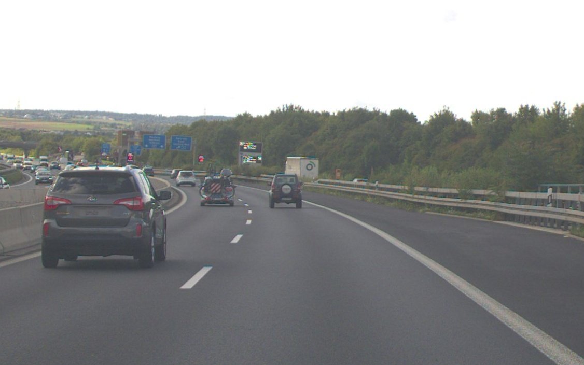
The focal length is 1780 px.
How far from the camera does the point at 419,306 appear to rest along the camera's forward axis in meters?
20.8

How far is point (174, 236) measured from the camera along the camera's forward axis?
31.4 metres

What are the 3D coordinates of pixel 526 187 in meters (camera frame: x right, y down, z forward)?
(8.42, 0.17, 63.51)

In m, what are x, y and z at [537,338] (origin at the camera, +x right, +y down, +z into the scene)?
(2.35, 1.49, 16.98)

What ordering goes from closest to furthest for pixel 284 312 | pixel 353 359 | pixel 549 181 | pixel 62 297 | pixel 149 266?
1. pixel 353 359
2. pixel 284 312
3. pixel 62 297
4. pixel 149 266
5. pixel 549 181

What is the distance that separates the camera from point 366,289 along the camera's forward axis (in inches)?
947

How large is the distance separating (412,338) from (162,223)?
12529mm

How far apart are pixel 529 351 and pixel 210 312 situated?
5102mm

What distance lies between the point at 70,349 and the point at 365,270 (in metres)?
12.9

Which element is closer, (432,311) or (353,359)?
(353,359)

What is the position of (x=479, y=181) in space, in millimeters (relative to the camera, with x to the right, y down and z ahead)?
(7494, -28, 70805)

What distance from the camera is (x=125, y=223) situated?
27812 millimetres

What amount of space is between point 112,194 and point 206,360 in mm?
13281

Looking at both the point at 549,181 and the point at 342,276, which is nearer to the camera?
the point at 342,276

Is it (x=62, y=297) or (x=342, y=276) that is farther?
(x=342, y=276)

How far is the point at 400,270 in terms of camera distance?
93.0 feet

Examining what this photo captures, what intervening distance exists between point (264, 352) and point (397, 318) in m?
3.78

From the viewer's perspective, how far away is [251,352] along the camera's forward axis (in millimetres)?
15574

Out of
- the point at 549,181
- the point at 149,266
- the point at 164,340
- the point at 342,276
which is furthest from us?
the point at 549,181

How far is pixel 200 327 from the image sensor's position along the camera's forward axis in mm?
17992

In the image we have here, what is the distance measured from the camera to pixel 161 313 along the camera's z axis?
1962 cm

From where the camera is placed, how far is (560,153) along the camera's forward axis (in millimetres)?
63114

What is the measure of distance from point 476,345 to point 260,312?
4.18 metres
